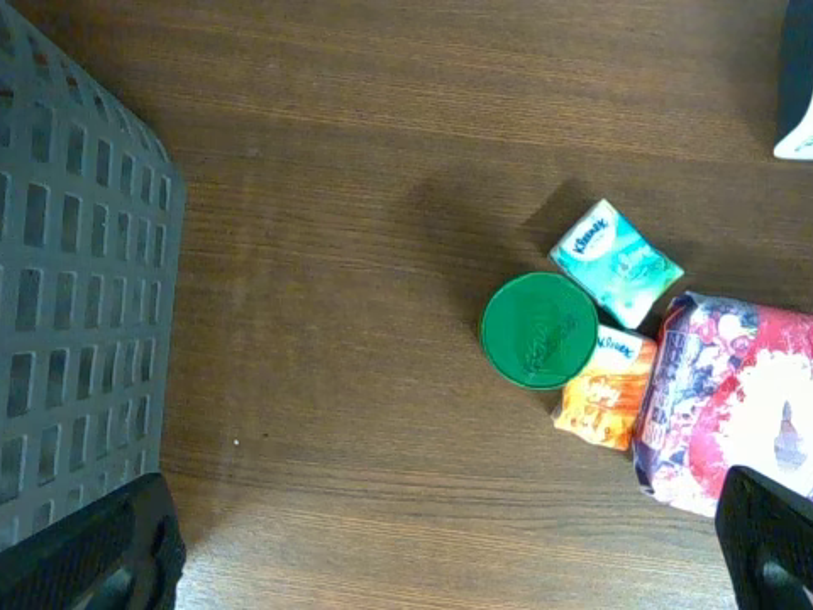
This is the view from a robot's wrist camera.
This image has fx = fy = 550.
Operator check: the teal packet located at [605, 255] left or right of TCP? right
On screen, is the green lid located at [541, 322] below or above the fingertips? above
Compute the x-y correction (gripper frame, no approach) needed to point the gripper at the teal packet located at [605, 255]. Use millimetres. right 101 mm and down 56 mm
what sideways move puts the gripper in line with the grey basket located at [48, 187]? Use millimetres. left 185 mm
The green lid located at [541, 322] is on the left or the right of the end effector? right
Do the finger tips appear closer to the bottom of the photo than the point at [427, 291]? yes
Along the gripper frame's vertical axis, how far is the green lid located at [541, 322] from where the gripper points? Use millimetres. down 72 mm
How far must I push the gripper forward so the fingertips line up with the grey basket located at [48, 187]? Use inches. 7.0 in
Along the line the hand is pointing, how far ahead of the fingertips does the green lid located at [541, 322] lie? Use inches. 8.0 in
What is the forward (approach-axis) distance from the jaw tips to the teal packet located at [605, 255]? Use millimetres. 268 mm
